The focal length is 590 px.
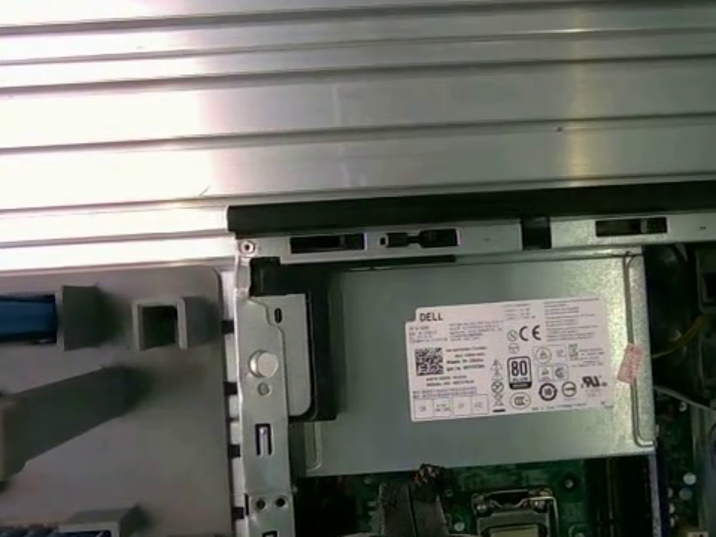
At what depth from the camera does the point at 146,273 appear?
1.234ft

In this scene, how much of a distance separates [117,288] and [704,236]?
0.324m

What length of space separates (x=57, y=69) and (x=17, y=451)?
256 millimetres

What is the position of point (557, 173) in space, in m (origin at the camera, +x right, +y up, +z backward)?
(0.130, 0.062, -0.383)

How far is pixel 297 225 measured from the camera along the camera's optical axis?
0.211 metres

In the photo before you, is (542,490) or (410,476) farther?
(542,490)

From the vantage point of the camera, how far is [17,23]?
1.273ft

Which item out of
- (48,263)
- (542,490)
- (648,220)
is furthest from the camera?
(48,263)

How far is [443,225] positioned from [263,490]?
114 millimetres

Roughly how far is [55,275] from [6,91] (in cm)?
12.5

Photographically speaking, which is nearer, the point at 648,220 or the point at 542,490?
the point at 648,220

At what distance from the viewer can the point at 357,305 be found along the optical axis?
222mm

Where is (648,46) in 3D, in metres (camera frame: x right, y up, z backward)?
(0.192, 0.146, -0.385)

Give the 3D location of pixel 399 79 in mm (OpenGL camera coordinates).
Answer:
(27, 123, -386)

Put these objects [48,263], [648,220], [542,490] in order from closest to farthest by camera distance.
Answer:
[648,220], [542,490], [48,263]

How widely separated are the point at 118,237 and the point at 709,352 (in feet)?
1.227

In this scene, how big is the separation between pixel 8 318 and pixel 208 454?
14.3 centimetres

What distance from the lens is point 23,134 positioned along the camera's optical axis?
38.5 centimetres

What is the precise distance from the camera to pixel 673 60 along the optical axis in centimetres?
38.4

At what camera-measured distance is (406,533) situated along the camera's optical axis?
138mm

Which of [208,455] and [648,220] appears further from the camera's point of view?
[208,455]

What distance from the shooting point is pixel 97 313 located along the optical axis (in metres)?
0.371

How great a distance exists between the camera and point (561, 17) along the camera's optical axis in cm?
38.6
